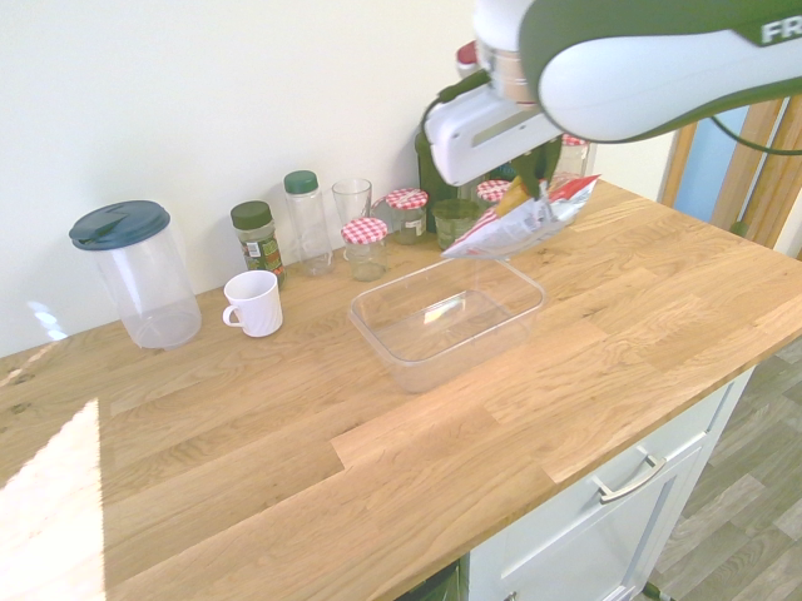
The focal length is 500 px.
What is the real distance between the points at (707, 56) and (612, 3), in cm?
4.9
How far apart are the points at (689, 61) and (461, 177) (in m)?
0.252
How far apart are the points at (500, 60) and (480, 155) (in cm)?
9.6
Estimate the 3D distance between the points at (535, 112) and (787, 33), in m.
0.245
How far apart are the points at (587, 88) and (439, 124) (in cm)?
18.8
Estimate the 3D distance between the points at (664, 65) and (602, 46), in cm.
3.0
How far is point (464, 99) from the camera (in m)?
0.413
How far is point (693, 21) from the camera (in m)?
0.214
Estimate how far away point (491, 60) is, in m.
0.376
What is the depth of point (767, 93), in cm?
22.9
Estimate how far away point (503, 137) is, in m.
0.445
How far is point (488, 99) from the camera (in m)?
0.414
